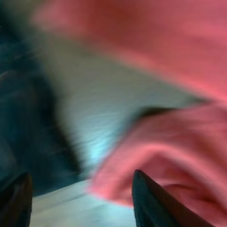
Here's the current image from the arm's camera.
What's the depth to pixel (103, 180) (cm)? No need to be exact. Roughly 18 centimetres.
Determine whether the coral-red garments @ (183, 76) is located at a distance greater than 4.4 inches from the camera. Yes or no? yes
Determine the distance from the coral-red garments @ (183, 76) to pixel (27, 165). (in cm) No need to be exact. 16 centimetres or so.
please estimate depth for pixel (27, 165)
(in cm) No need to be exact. I'd say 19 centimetres.
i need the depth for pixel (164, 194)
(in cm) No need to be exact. Its depth is about 7 centimetres.
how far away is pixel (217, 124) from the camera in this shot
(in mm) The depth is 163 millimetres.
